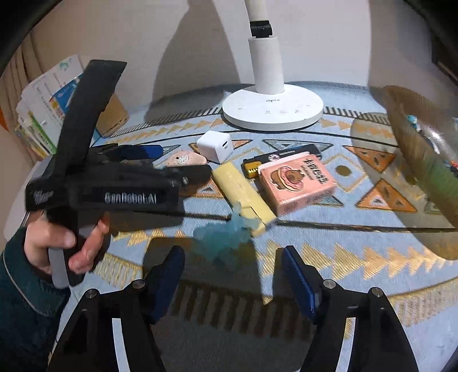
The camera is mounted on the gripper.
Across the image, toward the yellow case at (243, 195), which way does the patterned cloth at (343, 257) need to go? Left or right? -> Left.
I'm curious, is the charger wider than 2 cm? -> Yes.
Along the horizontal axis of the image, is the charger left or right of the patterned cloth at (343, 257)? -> Left.
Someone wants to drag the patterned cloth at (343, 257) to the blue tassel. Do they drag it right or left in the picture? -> Left.
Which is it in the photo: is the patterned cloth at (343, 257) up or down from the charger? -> Down.
